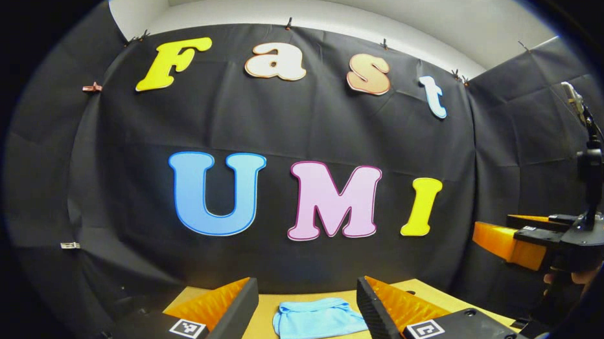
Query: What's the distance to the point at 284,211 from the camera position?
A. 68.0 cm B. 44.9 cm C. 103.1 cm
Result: A
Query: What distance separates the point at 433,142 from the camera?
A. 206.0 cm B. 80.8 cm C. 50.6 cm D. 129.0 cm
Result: B
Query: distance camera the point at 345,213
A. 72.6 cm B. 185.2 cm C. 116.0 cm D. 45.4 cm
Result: A
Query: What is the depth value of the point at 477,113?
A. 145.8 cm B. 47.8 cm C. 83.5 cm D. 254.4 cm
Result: C
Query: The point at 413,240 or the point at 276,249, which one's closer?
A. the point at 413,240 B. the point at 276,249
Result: B
